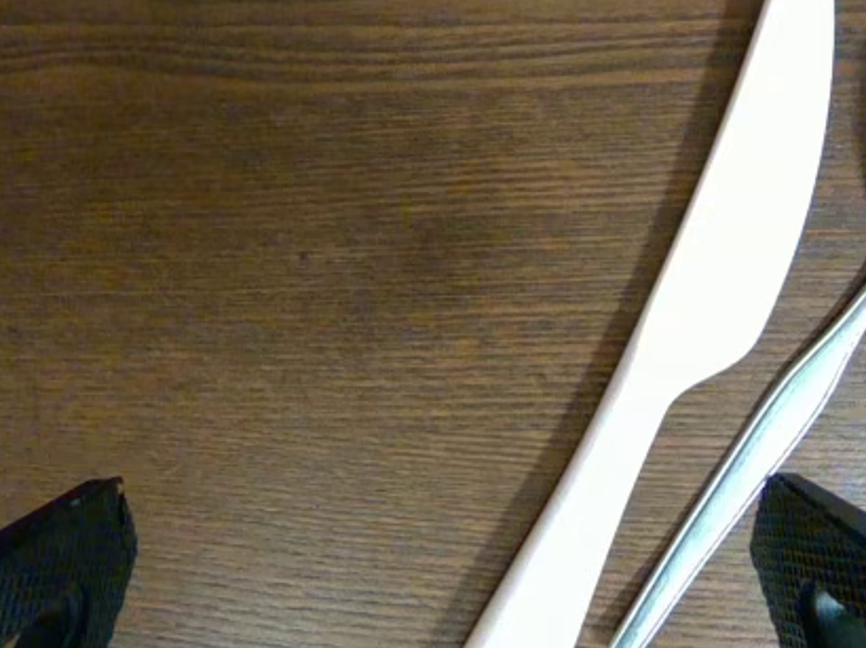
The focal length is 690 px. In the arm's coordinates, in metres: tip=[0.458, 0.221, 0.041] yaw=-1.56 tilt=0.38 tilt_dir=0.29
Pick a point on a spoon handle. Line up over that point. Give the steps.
Spoon handle: pixel (791, 408)
Spot straight below the gripper: (468, 411)
Error right in the picture ≈ 0.065 m
Error up in the picture ≈ 0.003 m
Picture right, in the arm's axes = (cos(yaw), sin(yaw)) = (cos(-1.56), sin(-1.56)) = (0.011, -1.000)
Picture up, in the arm's axes = (-sin(yaw), cos(yaw)) = (1.000, 0.011)
Move = error right · picture right + error up · picture up = 0.065 · (0.011, -1.000) + 0.003 · (1.000, 0.011) = (0.004, -0.065) m
Target = tip + move = (0.458, 0.221) + (0.004, -0.065) = (0.462, 0.156) m
Distance to move = √(0.004² + (-0.065)²) = 0.065 m
Already lined up (within 0.02 m)? 0.065 ≥ 0.02, so no
